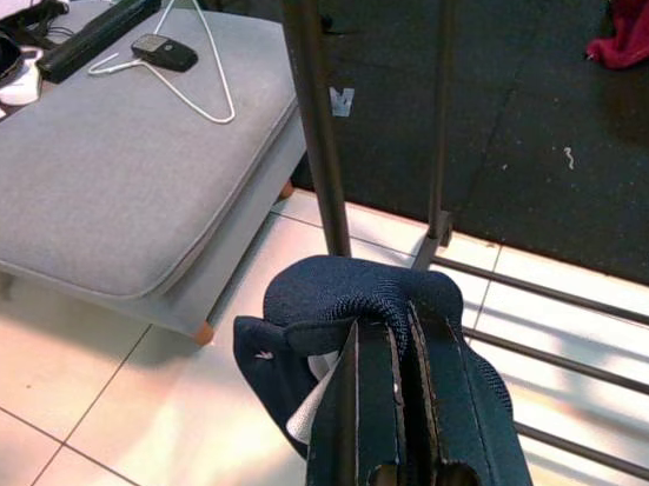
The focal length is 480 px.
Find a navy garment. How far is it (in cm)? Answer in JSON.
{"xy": [313, 299], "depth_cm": 11.6}
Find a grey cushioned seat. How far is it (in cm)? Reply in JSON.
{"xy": [107, 184], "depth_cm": 60.8}
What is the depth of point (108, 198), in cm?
59.3
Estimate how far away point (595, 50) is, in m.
1.236
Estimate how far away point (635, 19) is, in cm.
116.7
